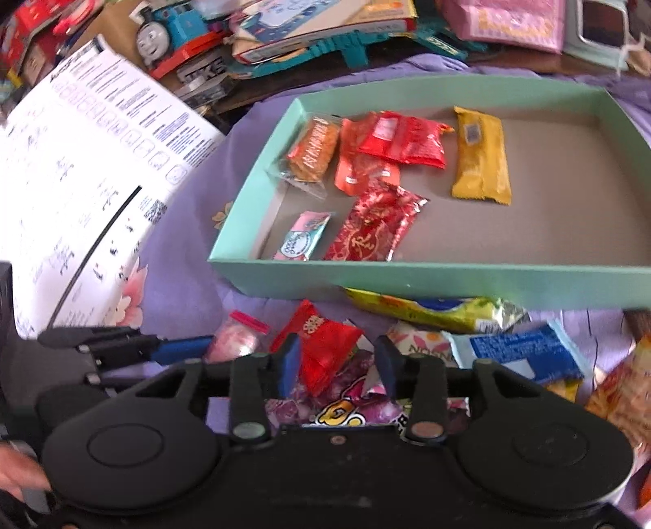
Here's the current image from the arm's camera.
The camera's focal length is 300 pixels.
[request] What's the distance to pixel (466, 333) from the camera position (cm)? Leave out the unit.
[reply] 17.0
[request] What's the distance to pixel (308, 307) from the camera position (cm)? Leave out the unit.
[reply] 21.4
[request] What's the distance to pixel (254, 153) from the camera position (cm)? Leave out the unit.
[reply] 38.2
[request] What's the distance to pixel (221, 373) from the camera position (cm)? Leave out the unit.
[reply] 8.4
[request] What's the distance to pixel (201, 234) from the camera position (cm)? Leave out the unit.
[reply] 32.2
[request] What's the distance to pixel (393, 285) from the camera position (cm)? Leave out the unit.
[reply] 18.0
